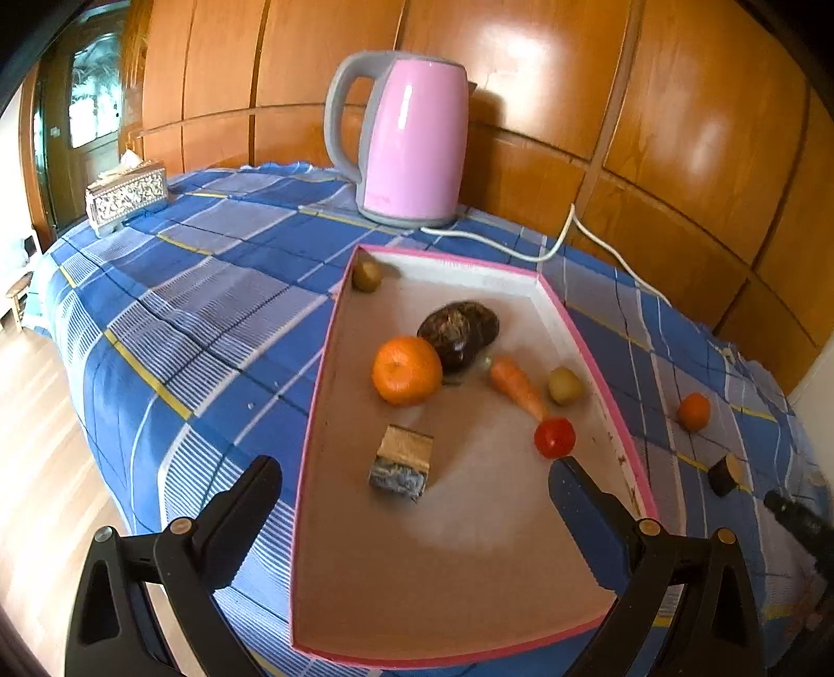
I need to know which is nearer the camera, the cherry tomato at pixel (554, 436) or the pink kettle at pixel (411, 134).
The cherry tomato is closest.
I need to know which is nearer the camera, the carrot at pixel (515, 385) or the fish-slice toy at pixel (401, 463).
The fish-slice toy is closest.
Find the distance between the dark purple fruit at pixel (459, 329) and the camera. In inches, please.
Roughly 8.1 inches from the viewpoint.
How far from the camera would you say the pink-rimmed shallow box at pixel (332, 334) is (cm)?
Looks like 19.7 centimeters.
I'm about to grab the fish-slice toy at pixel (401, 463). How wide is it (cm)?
Just about 2.5 centimeters.
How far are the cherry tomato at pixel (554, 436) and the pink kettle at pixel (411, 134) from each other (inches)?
Somewhere around 14.2 inches.
